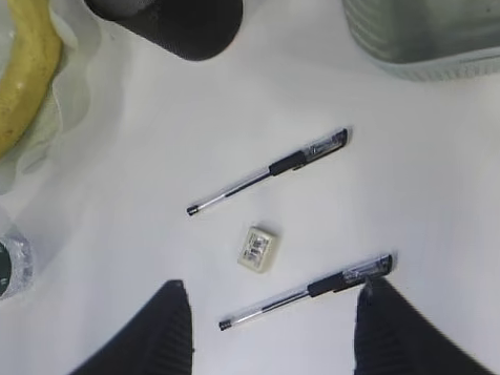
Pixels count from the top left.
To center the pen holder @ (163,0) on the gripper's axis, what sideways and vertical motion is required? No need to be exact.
left: 7 centimetres, up: 4 centimetres
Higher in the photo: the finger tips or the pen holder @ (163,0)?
the pen holder @ (163,0)
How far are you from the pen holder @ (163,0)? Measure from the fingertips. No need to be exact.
approximately 28 centimetres
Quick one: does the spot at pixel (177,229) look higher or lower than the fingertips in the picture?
higher
